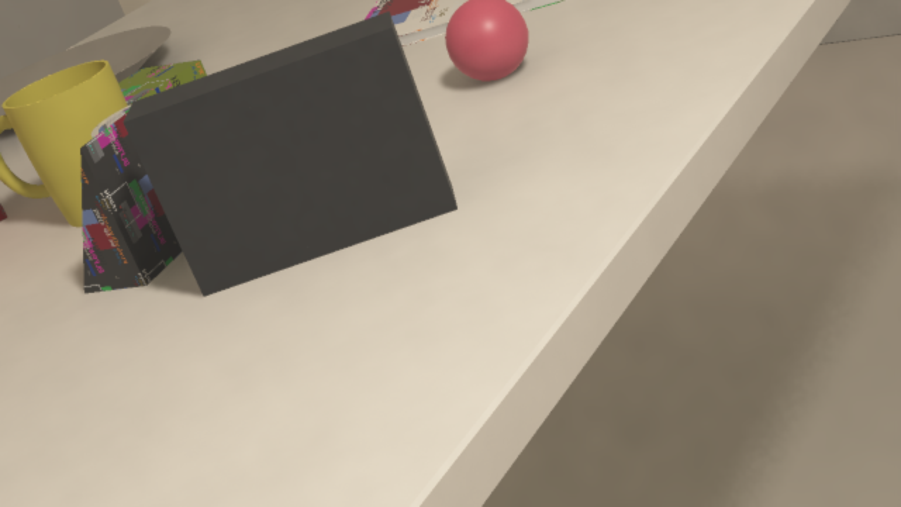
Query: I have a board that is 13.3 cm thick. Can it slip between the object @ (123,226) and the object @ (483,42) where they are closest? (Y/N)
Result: Y
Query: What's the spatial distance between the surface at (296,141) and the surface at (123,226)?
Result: 13.2 cm
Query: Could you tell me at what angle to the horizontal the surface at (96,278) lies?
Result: 90°
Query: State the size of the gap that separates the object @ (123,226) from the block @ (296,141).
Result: 4.0 cm
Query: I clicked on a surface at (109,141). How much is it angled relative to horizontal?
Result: 90°
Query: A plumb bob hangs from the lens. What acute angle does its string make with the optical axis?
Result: 67°
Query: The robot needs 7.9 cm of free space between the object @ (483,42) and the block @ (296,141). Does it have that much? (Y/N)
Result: Y
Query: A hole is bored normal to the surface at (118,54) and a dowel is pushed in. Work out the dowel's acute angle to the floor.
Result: 69°
